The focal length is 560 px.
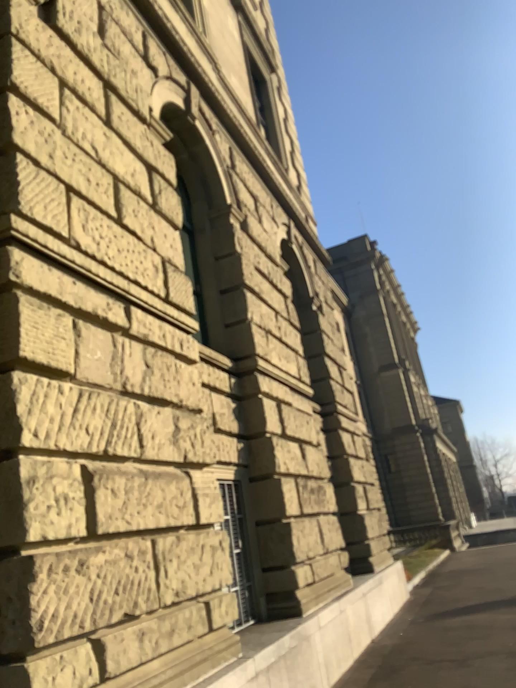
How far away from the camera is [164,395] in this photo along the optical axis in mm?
4734

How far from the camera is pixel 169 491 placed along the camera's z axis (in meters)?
4.38

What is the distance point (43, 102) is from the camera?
4309mm

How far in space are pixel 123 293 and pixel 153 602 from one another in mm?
2317

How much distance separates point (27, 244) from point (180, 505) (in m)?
2.30

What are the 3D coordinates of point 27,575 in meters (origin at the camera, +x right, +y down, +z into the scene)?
(-1.20, 1.24, 2.94)

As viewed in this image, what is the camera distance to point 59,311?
3.73 m

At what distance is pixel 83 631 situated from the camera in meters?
3.12

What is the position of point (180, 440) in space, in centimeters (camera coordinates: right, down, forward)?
(-65, 88, 476)

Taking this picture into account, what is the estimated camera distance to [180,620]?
4027 mm

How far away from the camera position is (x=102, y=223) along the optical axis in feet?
15.0

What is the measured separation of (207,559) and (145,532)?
952 mm

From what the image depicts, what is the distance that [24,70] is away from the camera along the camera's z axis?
4.17 m

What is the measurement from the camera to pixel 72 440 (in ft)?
11.5

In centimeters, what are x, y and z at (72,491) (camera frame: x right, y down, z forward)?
(-110, 93, 337)
